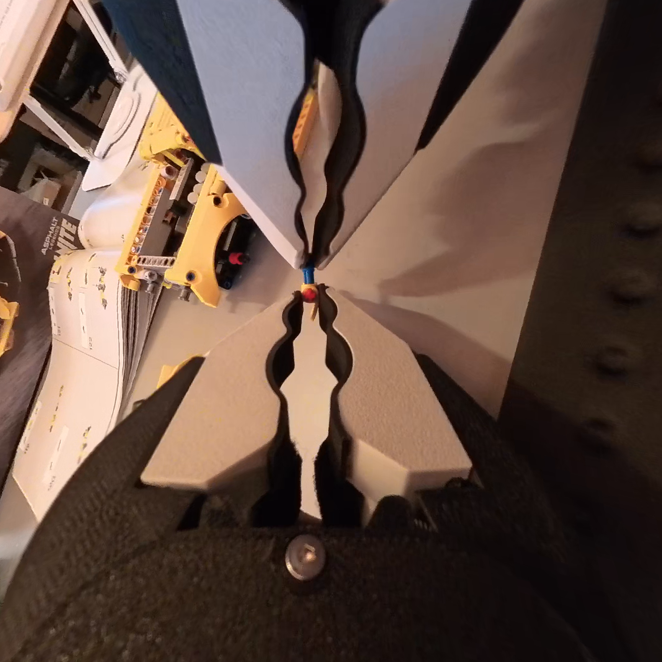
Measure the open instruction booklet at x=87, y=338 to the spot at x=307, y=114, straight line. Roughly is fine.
approximately 28 centimeters
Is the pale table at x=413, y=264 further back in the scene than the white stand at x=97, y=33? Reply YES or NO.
NO
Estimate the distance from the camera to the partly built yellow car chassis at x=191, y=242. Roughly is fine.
approximately 19 centimeters
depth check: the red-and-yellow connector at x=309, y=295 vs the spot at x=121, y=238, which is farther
the spot at x=121, y=238
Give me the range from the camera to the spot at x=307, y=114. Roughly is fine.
approximately 23 centimeters
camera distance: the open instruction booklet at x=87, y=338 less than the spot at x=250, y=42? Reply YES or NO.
NO
